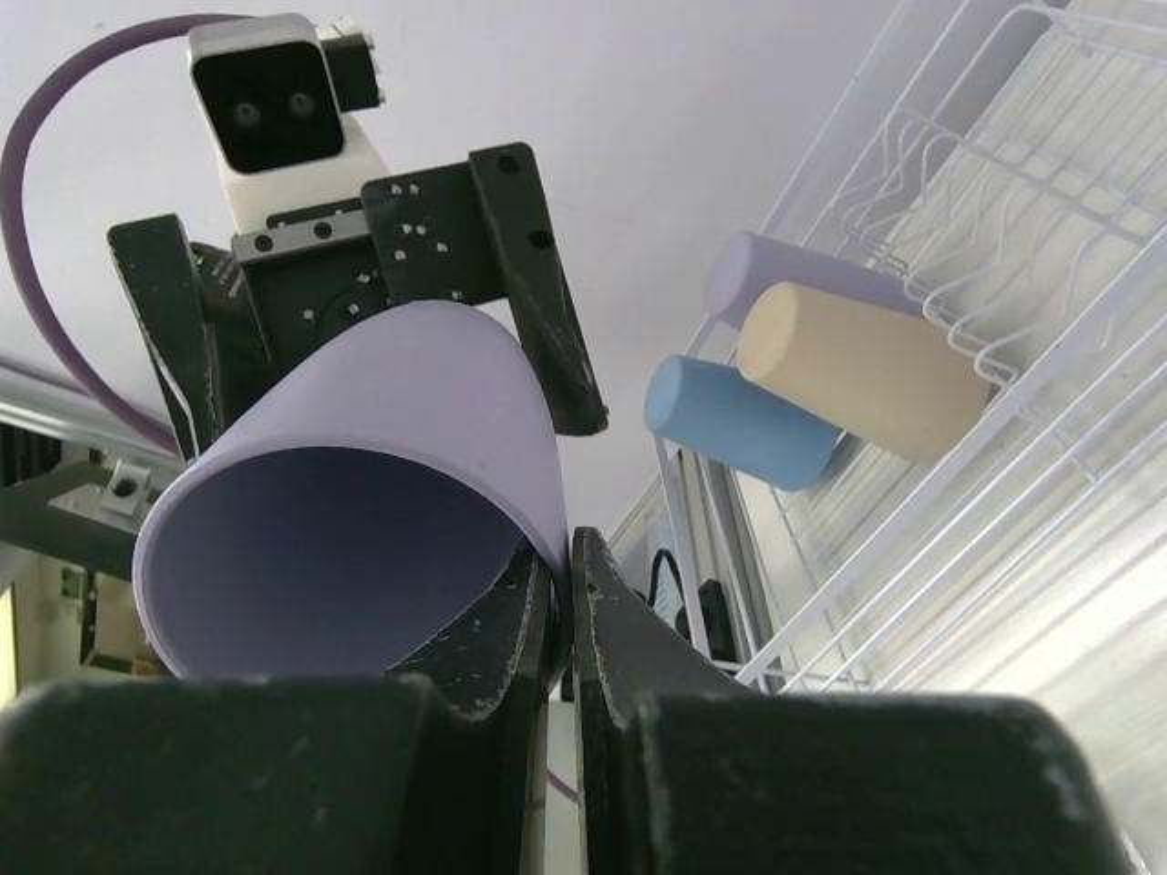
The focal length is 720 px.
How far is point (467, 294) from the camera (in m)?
0.250
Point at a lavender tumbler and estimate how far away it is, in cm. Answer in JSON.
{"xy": [371, 496], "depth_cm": 19.0}
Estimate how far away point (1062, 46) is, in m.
0.477
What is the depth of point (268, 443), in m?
0.109
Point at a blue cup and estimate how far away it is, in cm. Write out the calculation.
Pixel: (702, 405)
Endpoints: (652, 383), (828, 459)
Span in the image = √((828 − 652)² + (459 − 383)²) = 192 px
Real span ≈ 14.3 cm
Distance from the camera = focal length × real span / span in the image = 720 × 14.3 / 192 = 53.6 cm
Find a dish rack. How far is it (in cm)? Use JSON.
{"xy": [1003, 566], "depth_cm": 39.3}
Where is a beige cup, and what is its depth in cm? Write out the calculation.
Pixel: (868, 369)
Endpoints: (836, 424), (889, 310)
Span in the image = √((889 − 836)² + (424 − 310)²) = 126 px
Real span ≈ 7.2 cm
Distance from the camera = focal length × real span / span in the image = 720 × 7.2 / 126 = 41.1 cm
